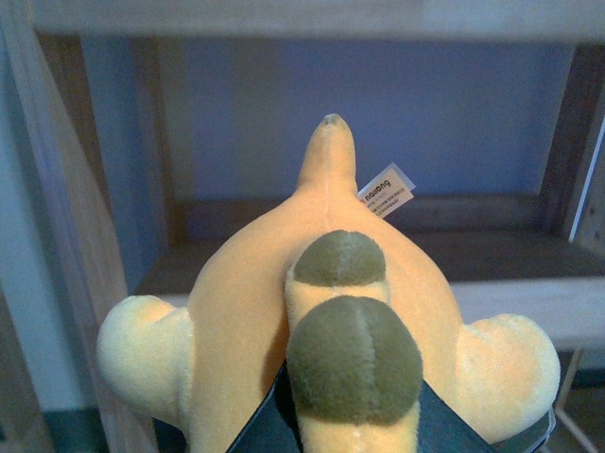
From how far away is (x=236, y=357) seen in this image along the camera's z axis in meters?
0.114

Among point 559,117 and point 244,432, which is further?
point 559,117

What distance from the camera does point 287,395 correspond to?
0.068 meters

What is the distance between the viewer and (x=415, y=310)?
129 mm

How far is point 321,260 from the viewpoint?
0.077 metres

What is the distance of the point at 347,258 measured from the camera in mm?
76

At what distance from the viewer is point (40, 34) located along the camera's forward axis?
227 mm

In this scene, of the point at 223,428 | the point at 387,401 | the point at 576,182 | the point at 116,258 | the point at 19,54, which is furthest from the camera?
the point at 576,182

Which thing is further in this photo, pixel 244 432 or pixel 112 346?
pixel 112 346

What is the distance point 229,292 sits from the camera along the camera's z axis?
12.9cm

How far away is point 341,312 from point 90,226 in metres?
0.284

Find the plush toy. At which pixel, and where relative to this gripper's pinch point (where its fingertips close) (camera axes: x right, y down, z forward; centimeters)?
[327,310], offset (-0.3, -0.8, -3.4)

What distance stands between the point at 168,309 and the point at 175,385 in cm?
3.4

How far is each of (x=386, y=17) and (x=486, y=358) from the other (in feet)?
0.673

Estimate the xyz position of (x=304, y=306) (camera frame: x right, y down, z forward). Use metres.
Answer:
(0.000, 0.015, 0.075)

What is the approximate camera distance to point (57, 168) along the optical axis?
257 millimetres

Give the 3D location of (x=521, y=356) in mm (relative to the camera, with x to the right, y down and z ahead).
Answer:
(81, 47, 138)

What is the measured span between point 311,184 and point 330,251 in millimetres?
102
